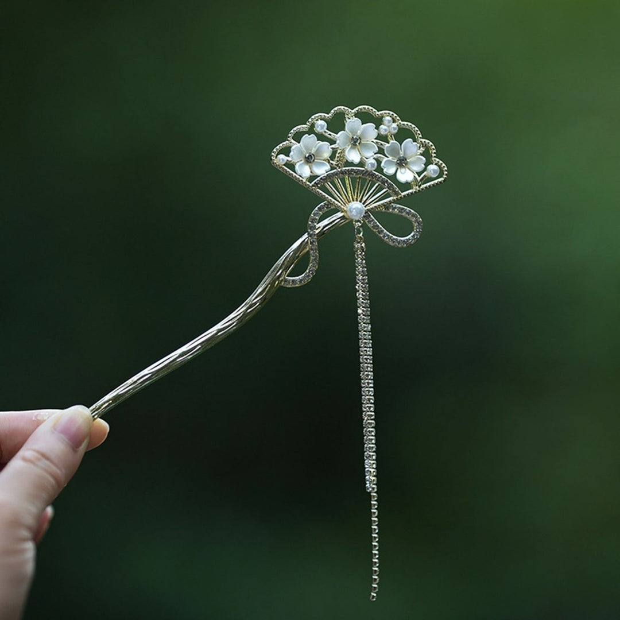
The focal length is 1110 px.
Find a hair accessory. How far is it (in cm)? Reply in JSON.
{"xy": [351, 202], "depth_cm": 33.7}
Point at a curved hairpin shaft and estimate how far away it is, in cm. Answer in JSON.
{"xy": [221, 326], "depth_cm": 33.7}
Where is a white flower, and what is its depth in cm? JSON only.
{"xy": [357, 140], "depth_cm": 33.1}
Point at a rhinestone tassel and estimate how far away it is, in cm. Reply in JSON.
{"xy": [369, 400], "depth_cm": 33.8}
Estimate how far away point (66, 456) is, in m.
0.31
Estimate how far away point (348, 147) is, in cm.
33.2
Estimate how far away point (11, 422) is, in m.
0.36
